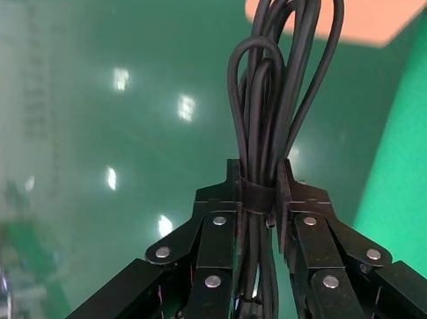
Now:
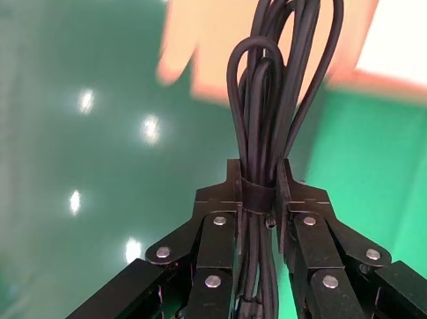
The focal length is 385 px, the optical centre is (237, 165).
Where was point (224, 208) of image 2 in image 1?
on the gripper
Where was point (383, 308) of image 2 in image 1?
on the gripper
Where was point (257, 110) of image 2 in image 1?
on the gripper
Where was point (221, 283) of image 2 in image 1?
on the gripper
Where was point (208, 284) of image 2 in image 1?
on the gripper
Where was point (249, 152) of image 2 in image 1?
on the gripper
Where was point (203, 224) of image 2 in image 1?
on the gripper
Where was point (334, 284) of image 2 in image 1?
on the gripper
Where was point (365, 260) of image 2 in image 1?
on the gripper
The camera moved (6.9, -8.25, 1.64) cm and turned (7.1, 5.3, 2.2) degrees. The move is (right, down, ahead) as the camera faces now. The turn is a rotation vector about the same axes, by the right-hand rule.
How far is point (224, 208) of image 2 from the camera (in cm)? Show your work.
Match in image 1: it moves with the camera, so can't triangulate
Estimated depth ≈ 13.2 cm
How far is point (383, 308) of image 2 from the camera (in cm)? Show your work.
Match in image 1: it moves with the camera, so can't triangulate
Estimated depth ≈ 10.1 cm
